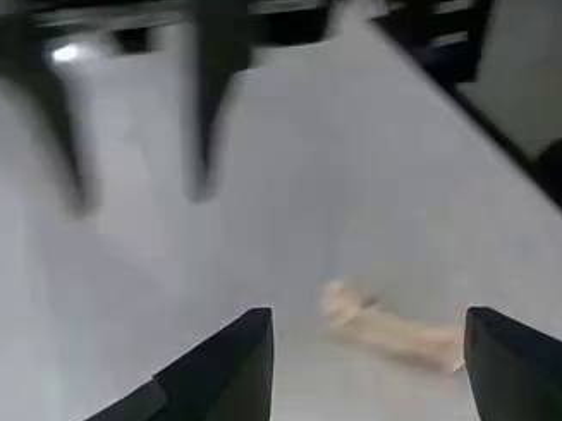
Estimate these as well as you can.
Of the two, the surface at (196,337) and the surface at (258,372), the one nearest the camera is the surface at (258,372).
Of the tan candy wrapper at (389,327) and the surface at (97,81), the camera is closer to the tan candy wrapper at (389,327).
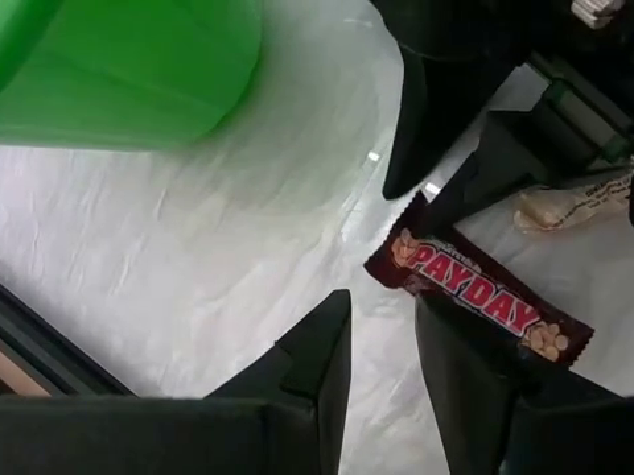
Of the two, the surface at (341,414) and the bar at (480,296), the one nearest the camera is the surface at (341,414).
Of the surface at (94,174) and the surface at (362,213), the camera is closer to the surface at (362,213).
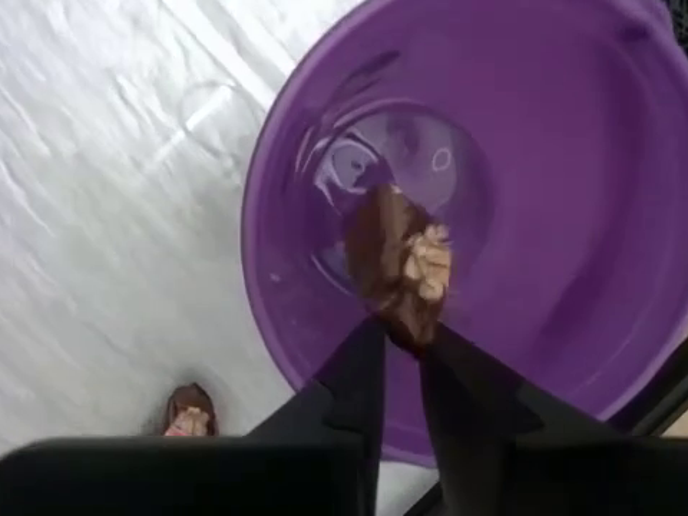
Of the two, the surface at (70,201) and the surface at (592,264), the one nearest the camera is the surface at (592,264).
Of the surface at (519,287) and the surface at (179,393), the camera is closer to the surface at (519,287).
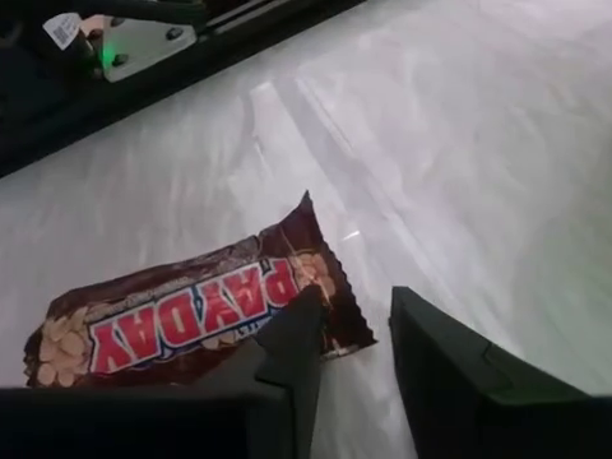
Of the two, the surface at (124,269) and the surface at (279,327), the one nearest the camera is the surface at (279,327).
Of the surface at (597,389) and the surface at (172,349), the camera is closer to the surface at (597,389).
